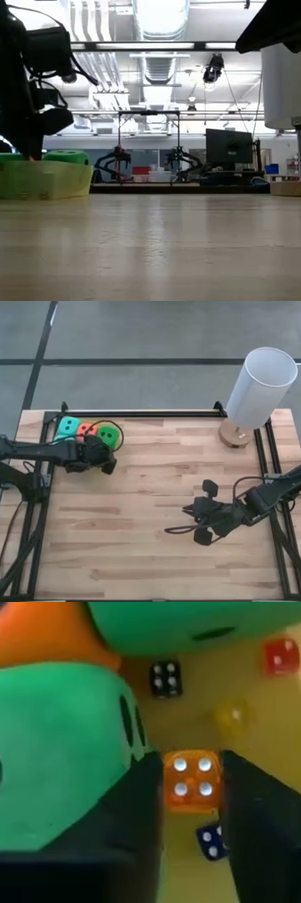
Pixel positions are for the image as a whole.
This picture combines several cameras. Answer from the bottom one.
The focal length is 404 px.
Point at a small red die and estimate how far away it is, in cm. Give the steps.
Location: (280, 656)
Edge pixels: (263, 656), (299, 656)
Size in the image = 299 - 263 = 36 px
Real size ≈ 1.6 cm
Depth = focal length * real size / size in the image = 404 * 1.6 / 36 = 18.0 cm
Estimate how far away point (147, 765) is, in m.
0.095
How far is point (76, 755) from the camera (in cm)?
10.5
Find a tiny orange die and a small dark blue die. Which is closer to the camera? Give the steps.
Tiny orange die: pixel (190, 778), depth ≈ 10.1 cm
Small dark blue die: pixel (210, 839), depth ≈ 17.0 cm
Comparison: 10.1 < 17.0
Closer to the camera: tiny orange die
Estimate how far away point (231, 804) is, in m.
0.087
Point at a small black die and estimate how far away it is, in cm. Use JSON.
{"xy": [167, 678], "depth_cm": 18.7}
